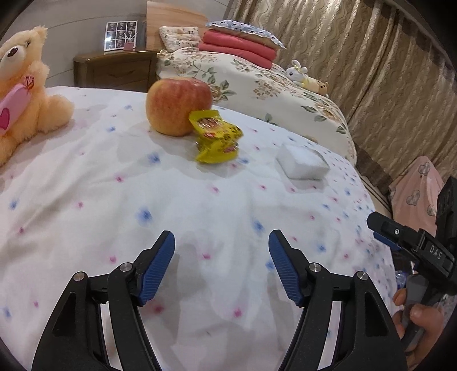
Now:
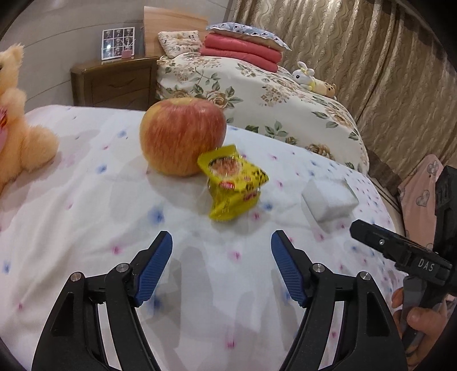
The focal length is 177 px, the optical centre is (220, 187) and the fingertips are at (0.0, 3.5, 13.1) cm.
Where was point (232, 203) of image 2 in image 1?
[213, 149]
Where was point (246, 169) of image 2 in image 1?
[226, 126]
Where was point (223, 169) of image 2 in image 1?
[207, 125]
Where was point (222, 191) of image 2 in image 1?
[206, 141]
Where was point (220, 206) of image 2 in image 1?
[204, 152]
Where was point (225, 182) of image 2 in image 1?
[208, 133]
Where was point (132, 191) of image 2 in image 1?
[135, 143]
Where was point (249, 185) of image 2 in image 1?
[226, 134]
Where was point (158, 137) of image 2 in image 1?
[161, 100]
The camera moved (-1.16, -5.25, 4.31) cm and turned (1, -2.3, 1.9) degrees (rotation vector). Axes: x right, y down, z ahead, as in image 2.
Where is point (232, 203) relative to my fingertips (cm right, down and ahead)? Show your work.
Match in image 1: (213, 149)
Lens distortion: small
Corrected for the turn = (213, 149) rotated by (-1, 2.3, -1.9) degrees = (219, 152)
Parallax in y = 152 - 203 = -51 px
Pixels from centre = 152 - 187 = -35 px
Depth = (focal length · move down - pixels from centre · move ahead) / parallax = (177 · (-5.25) - (-35) · 4.31) / (-51) = (-929.25 - (-150.85)) / (-51) = -778.4 / (-51) = 15.3 cm
Right of the camera = (x - centre x) · depth / focal length = (232 - 220) · 15.3 / 177 = 1.0 cm
Down from the camera = (y - centre y) · depth / focal length = (203 - 187) · 15.3 / 177 = 1.4 cm
Offset = (right, down, depth) - fingertips = (1.0, 1.4, 15.3) - (0.0, 3.5, 13.1) = (1.0, -2.1, 2.2) cm
Between the fingers? no
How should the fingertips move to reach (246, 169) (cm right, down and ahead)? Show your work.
Match in image 1: (226, 126)
Lens distortion: too large to triangulate
Estimated depth ≈ 15.6 cm
Right of the camera = (x - centre x) · depth / focal length = (246 - 220) · 15.6 / 177 = 2.3 cm
Down from the camera = (y - centre y) · depth / focal length = (169 - 187) · 15.6 / 177 = -1.6 cm
Offset = (right, down, depth) - fingertips = (2.3, -1.6, 15.6) - (0.0, 3.5, 13.1) = (2.3, -5.1, 2.5) cm
Between the fingers? no
